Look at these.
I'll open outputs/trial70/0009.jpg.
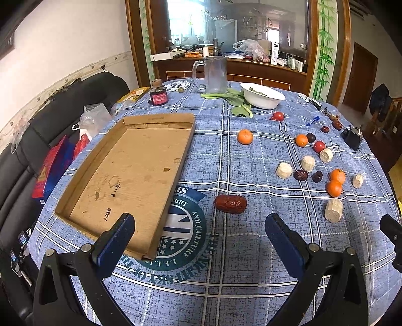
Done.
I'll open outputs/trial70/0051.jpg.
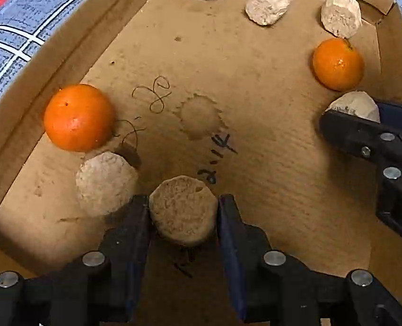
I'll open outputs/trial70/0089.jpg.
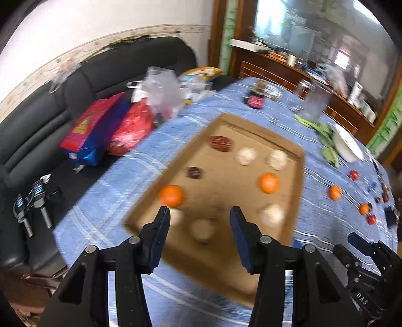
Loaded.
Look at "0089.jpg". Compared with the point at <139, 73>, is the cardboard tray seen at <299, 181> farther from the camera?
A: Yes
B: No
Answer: B
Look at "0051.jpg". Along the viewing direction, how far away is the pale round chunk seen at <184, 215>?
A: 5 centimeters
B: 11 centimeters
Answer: B
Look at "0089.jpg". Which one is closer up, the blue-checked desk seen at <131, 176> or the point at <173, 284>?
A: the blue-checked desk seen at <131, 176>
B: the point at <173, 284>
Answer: B
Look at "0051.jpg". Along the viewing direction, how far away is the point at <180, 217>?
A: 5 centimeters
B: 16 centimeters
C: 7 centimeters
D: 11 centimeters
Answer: D
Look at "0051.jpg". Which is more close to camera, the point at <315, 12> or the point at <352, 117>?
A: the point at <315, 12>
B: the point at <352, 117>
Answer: B
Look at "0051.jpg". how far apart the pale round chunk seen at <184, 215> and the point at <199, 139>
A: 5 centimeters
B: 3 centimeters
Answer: A
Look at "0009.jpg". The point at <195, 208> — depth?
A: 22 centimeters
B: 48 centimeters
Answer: A
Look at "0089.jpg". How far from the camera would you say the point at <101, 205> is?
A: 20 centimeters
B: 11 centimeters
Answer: A
